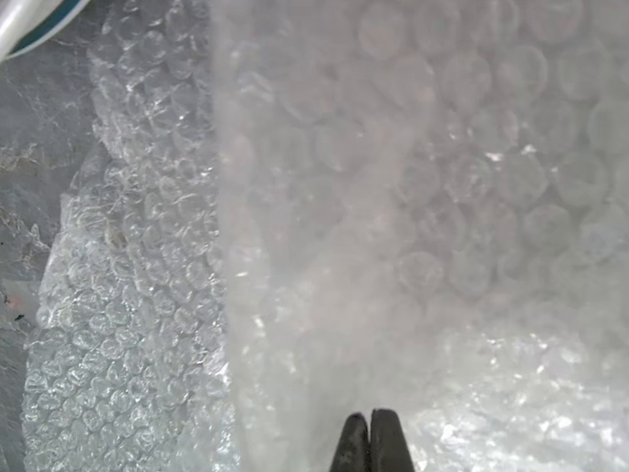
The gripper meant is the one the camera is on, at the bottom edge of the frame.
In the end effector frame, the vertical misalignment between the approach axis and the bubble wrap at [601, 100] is 6.5 cm up.
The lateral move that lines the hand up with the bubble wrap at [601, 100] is 5.2 cm to the right.
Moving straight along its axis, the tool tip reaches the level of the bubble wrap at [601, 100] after 3.4 cm.
